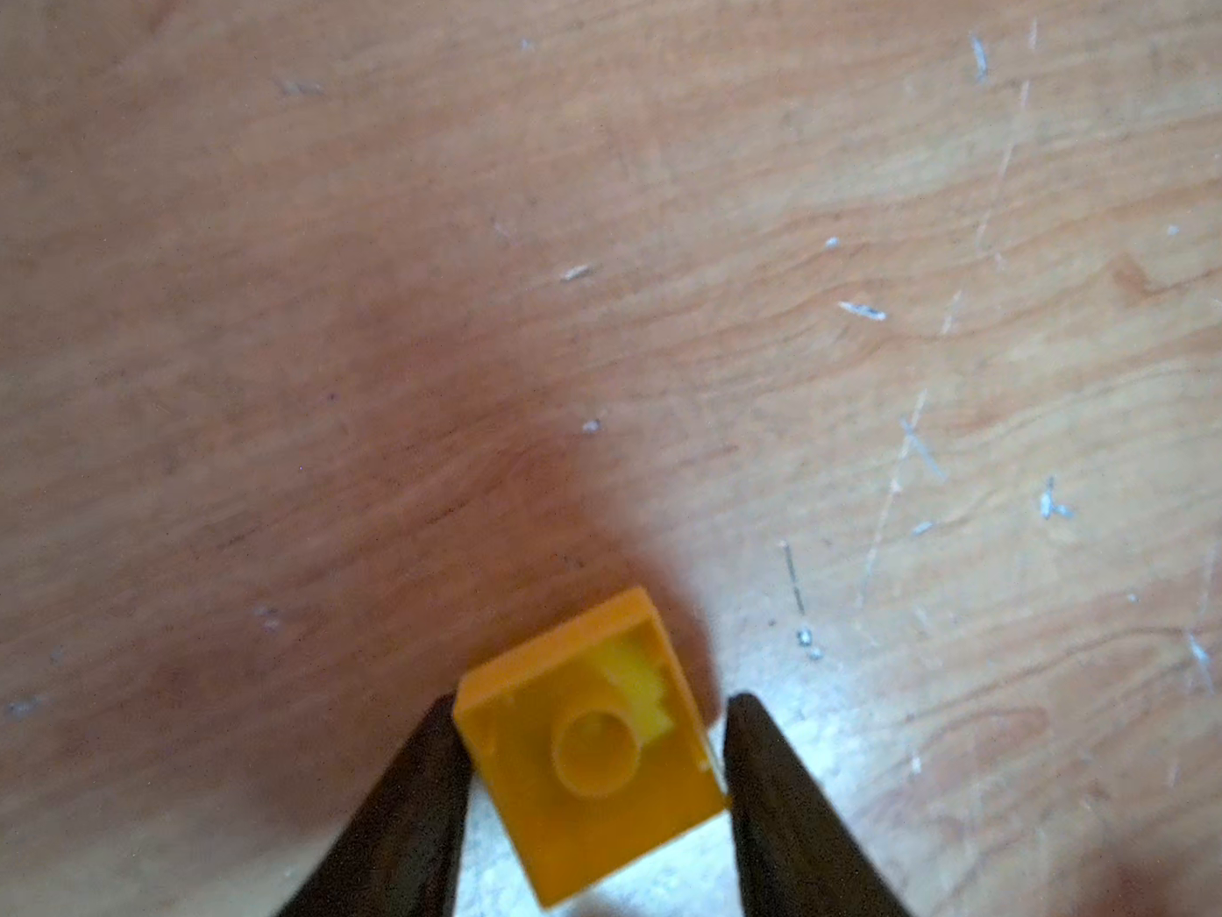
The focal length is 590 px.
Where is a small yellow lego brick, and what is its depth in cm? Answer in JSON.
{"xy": [576, 719], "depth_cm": 8.4}
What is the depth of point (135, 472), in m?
0.088
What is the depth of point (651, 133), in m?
0.097
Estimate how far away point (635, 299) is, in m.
0.097
